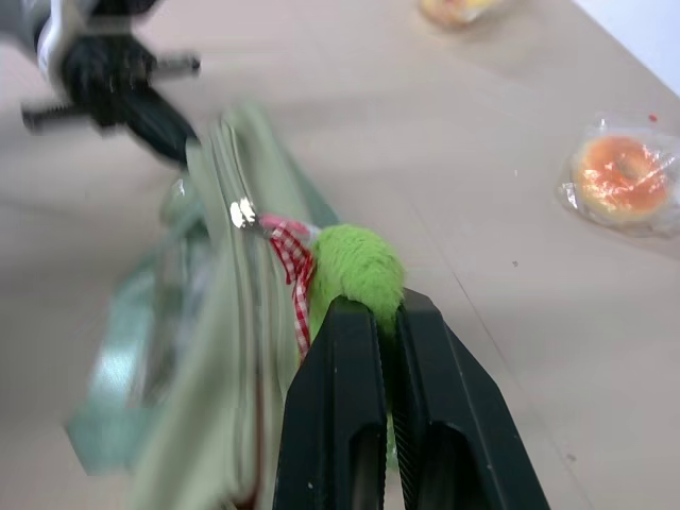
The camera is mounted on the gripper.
The straight-line distance between the spot at pixel 425,385 and the red-checked ribbon at 289,253 is 62 mm.
From the camera's viewpoint, the farther of the red-checked ribbon at 289,253 and the keychain at 357,267 is the red-checked ribbon.
Between the spot at pixel 155,286 and the spot at pixel 425,385, the one that comes first in depth is the spot at pixel 425,385.
In this image, the depth of the spot at pixel 122,272 is roughly 341 mm.
The distance from the camera to the spot at pixel 496,342 exceeds that to the spot at pixel 412,385 by 270 mm.
A string stretched from the spot at pixel 487,321 to the keychain at 357,267 would measure 288 mm.
In camera coordinates, the spot at pixel 439,226 has a depth of 386 mm.
